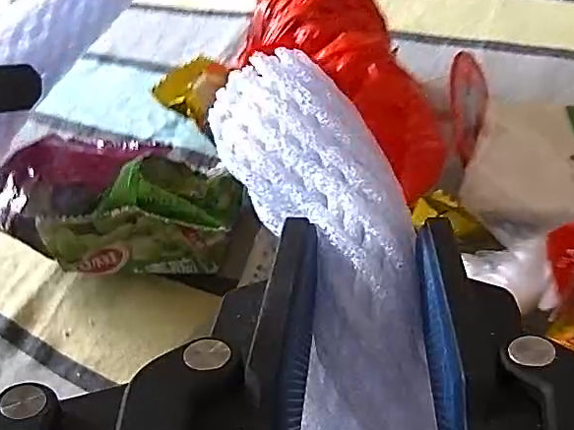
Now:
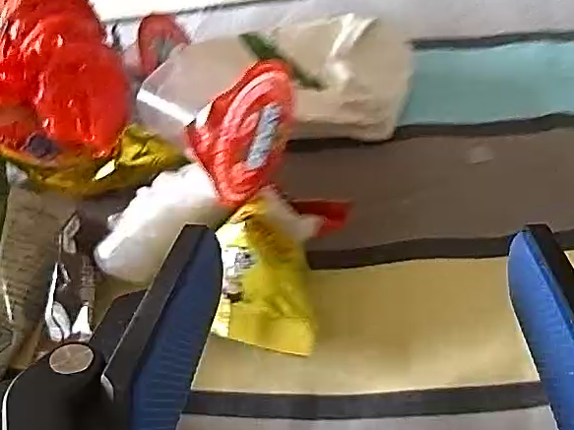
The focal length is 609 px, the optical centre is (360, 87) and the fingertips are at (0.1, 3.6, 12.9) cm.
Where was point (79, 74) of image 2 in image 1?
[389, 116]
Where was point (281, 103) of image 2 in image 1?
out of view
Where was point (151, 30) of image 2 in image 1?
[459, 72]
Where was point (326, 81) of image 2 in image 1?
out of view
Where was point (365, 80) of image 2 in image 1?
out of view
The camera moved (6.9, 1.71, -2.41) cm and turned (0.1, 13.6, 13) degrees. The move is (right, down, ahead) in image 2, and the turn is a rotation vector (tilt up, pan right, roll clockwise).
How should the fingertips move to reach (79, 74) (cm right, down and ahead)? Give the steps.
In image 1: (389, 116)
Lens distortion: too large to triangulate
Depth ≈ 19.8 cm
Right of the camera ≈ -9.9 cm
Down from the camera ≈ -0.5 cm
Offset = (right, down, depth) - fingertips = (-9.9, -0.5, 19.8) - (0.1, 3.6, 12.9) = (-10.0, -4.1, 6.9) cm
Between the fingers? no
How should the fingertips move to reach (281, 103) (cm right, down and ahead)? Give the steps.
In image 1: out of view, so can't triangulate
Depth ≈ 18.4 cm
Right of the camera = (x - centre x) * depth / focal length = (281 - 360) * 18.4 / 609 = -2.4 cm
Down from the camera = (y - centre y) * depth / focal length = (103 - 87) * 18.4 / 609 = 0.5 cm
Offset = (right, down, depth) - fingertips = (-2.4, 0.5, 18.4) - (0.1, 3.6, 12.9) = (-2.5, -3.1, 5.5) cm
Between the fingers? no
